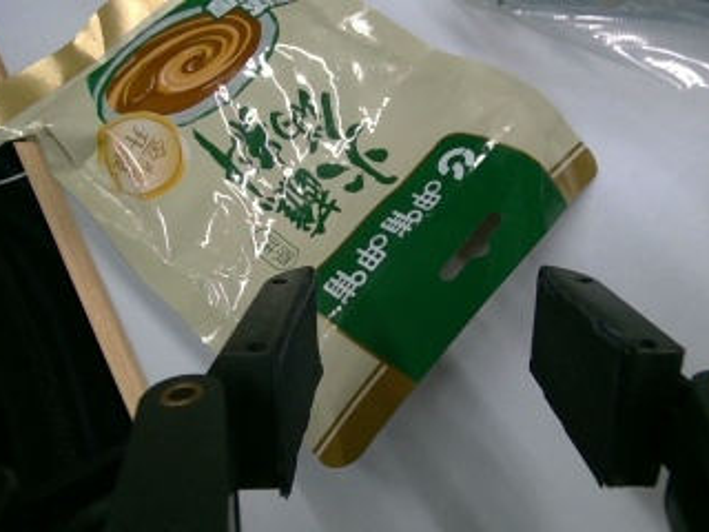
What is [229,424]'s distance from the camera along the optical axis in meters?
0.06

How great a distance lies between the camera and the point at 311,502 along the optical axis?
4.97 inches

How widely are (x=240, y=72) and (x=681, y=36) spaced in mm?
154

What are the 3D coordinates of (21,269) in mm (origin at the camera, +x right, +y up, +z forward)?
(-150, -2, 226)

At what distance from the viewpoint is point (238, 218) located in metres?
0.16

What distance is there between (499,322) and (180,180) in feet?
0.36

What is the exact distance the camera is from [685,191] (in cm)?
14.3

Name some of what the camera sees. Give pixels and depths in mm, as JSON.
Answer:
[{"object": "beige pouch", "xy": [326, 176], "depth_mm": 158}]

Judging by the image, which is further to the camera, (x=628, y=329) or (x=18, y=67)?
(x=18, y=67)

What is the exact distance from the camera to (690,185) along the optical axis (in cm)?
14.4

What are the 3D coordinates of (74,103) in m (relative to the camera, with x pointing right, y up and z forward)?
(-0.093, 0.054, 0.166)

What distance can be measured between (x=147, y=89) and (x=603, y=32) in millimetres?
163

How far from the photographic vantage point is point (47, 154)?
0.16 meters

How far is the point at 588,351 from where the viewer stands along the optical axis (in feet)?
0.25

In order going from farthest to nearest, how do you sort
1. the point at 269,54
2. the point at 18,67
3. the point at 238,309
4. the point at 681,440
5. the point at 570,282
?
the point at 18,67
the point at 269,54
the point at 238,309
the point at 570,282
the point at 681,440

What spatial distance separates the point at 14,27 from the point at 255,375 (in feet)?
0.75

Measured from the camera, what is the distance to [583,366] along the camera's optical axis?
0.253ft

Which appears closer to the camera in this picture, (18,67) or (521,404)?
(521,404)
